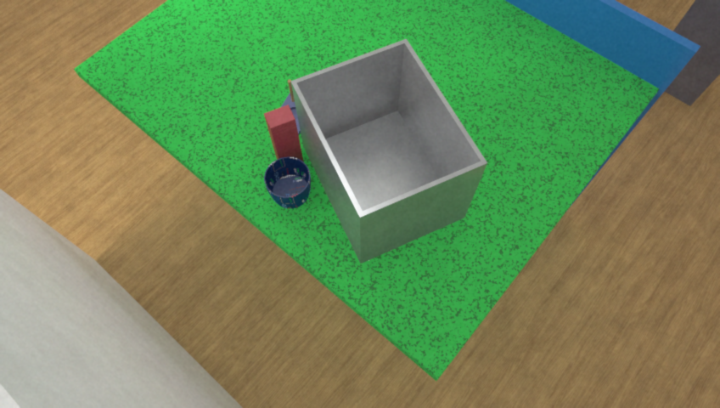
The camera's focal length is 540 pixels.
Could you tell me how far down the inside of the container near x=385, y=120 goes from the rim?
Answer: 7.8 inches
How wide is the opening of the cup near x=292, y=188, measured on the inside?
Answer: 3.2 inches
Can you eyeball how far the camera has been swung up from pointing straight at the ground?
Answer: 26 deg
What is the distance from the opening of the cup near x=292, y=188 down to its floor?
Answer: 2.2 inches
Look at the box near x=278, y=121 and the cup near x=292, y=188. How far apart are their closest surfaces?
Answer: 0.3 inches
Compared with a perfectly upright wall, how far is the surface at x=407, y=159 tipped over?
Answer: 90 deg
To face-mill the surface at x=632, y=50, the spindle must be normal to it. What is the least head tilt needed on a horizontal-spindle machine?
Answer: 0 deg
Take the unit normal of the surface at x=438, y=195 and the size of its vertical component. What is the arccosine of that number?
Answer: 90 deg
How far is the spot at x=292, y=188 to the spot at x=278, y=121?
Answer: 6.1 inches
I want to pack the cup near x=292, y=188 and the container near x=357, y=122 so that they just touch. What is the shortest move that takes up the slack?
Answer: 0.7 inches
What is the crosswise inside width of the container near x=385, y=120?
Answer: 7.9 inches
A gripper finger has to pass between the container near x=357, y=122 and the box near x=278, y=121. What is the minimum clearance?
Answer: 0.5 inches
